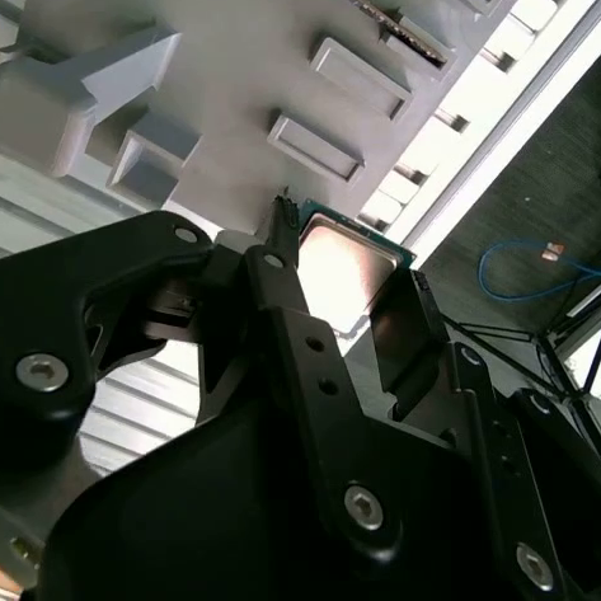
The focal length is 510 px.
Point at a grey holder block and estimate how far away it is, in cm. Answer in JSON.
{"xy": [336, 61], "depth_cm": 26.6}
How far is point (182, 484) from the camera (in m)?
0.064
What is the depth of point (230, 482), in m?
0.067
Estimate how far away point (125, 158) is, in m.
0.271
